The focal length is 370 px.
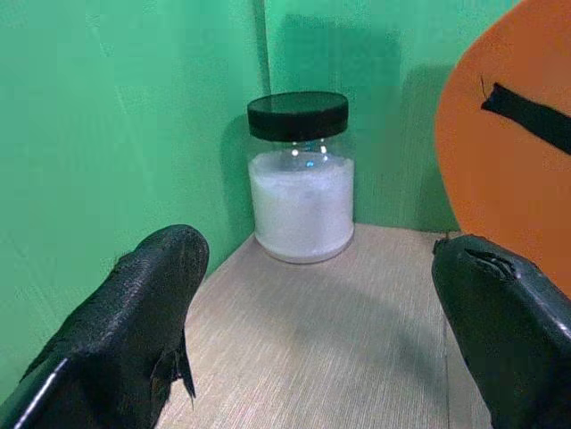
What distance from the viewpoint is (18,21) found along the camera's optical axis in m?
0.212

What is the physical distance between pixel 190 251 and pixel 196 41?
0.305 meters

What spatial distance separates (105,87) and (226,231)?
0.191 m

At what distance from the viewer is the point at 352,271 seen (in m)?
0.383

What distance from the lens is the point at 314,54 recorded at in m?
0.395

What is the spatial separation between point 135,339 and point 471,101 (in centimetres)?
26.1

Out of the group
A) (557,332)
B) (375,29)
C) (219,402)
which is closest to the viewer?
(557,332)

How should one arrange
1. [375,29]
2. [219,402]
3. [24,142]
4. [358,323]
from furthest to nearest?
[375,29] > [358,323] > [219,402] > [24,142]

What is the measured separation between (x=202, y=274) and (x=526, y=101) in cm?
23.7

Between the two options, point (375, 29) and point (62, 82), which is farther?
point (375, 29)

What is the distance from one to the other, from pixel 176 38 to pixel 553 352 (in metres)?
0.340

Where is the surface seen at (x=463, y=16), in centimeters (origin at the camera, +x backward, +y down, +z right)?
(-33.2, -18.0, 16.0)

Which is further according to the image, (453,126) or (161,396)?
(453,126)

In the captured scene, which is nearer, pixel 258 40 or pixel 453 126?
pixel 453 126

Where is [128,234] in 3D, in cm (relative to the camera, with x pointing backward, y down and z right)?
(-29.7, 1.7, -13.1)

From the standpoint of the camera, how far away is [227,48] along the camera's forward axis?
1.229 feet

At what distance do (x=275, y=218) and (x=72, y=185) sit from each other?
0.189 metres

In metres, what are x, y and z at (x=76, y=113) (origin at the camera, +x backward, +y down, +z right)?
(-0.247, -0.068, -0.145)

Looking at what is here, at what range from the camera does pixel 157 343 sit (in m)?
0.072

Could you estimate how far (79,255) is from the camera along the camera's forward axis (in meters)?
0.262

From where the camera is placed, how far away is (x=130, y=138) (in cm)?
28.8

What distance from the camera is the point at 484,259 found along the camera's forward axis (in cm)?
7.9

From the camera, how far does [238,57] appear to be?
1.277 ft
